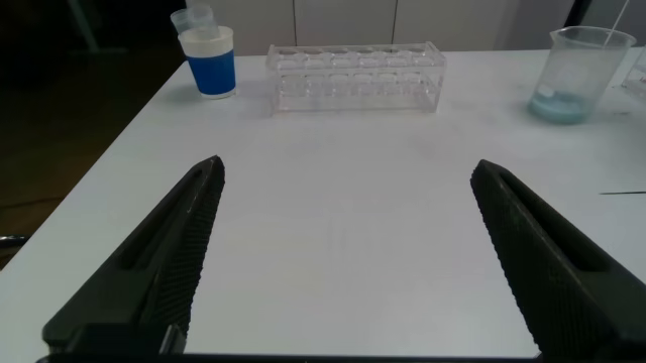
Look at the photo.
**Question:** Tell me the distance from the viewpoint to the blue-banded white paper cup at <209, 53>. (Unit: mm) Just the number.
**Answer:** 458

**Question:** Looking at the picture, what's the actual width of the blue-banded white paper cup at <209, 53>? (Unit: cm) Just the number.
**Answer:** 6.3

